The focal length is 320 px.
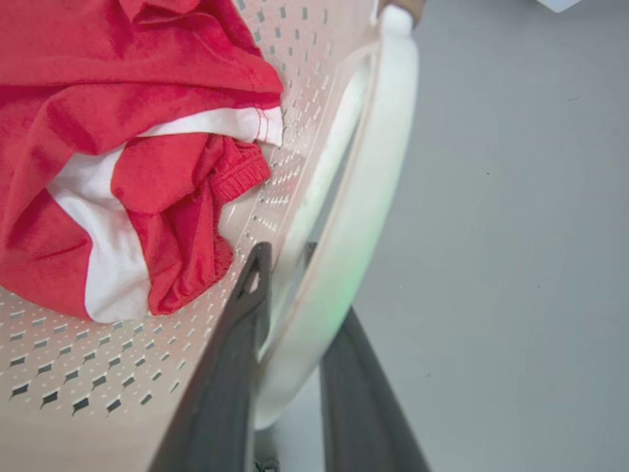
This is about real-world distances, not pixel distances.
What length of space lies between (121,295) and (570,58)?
1.783 ft

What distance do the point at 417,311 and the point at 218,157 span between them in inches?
12.84

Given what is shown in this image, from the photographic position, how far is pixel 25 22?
127 mm

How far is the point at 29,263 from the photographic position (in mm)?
141

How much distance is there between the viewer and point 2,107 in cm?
13.0

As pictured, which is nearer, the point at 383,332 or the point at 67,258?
the point at 67,258

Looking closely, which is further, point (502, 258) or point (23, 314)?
point (502, 258)

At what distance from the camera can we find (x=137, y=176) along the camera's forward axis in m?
0.16

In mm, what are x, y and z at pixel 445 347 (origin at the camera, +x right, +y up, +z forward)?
(162, -138, 421)

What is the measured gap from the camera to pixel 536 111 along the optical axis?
412 mm

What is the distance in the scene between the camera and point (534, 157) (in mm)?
419

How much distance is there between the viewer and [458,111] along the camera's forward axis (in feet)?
1.31

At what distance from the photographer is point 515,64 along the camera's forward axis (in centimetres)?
40.2

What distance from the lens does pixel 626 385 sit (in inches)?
18.31

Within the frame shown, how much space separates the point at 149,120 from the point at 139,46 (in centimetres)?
3.7

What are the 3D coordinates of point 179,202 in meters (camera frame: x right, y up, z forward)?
(-0.076, 0.019, 0.176)

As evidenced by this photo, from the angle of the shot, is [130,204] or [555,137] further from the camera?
[555,137]

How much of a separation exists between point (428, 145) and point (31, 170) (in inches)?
15.10

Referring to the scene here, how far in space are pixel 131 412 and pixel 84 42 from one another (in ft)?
0.57

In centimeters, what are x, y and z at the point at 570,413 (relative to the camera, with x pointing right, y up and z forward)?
(34.1, -23.7, 45.3)

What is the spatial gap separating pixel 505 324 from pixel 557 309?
0.248ft
